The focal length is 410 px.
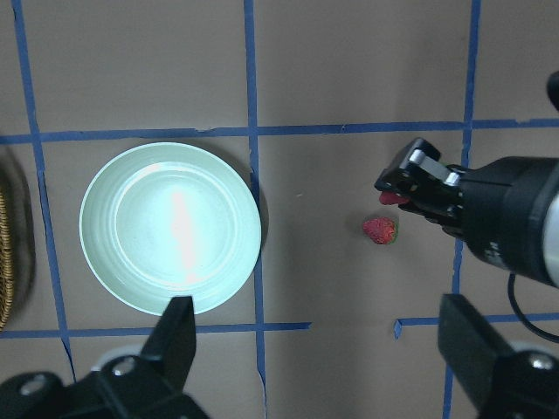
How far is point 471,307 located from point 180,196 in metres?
0.363

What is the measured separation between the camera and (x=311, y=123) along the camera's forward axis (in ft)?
1.444

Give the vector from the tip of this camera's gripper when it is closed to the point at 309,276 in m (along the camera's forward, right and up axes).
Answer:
(0.319, 0.016, -0.041)

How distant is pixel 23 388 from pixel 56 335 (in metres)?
0.463

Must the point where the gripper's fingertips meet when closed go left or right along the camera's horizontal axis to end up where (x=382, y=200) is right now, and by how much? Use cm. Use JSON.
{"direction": "right", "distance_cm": 6.6}

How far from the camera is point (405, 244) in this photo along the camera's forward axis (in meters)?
0.473

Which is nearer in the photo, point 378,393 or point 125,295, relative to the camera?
point 125,295

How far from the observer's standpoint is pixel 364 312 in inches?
19.31

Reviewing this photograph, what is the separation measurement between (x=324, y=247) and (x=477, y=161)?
0.195 m

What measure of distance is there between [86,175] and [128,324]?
0.182 meters

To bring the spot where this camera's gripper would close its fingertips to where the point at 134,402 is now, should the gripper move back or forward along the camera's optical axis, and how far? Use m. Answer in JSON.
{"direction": "back", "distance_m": 0.072}

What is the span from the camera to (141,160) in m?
0.432

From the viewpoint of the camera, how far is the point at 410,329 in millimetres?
497

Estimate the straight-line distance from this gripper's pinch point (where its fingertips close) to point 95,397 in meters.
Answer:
0.085

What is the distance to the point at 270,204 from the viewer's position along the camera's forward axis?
458mm

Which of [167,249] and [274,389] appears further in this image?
[274,389]

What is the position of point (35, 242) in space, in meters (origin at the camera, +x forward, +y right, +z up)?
(0.461, -0.284, -0.039)

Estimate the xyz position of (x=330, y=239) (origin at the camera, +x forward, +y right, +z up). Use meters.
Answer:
(0.469, 0.051, -0.036)

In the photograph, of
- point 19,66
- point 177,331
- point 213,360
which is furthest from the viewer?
point 213,360

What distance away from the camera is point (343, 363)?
1.656ft

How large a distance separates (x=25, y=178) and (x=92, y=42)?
165 millimetres

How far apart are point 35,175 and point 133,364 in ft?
1.384

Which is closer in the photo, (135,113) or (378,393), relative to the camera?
(135,113)

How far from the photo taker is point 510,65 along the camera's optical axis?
433mm

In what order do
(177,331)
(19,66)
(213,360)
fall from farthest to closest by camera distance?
(213,360)
(19,66)
(177,331)

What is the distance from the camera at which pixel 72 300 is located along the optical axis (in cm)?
47.8

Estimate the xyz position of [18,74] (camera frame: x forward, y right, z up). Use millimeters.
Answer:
(423, -278, 139)
